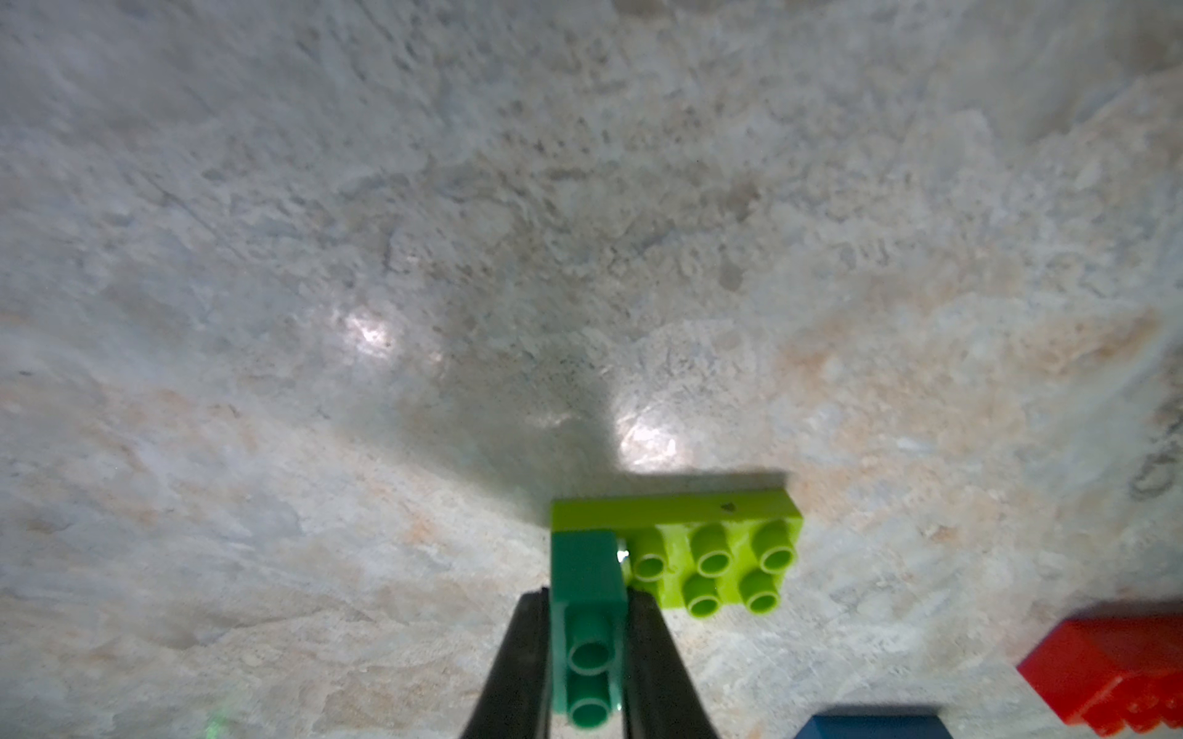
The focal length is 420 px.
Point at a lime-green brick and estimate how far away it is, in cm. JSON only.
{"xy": [712, 547], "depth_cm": 10.0}
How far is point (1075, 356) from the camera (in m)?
0.099
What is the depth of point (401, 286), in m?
0.079
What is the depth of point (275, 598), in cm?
11.5
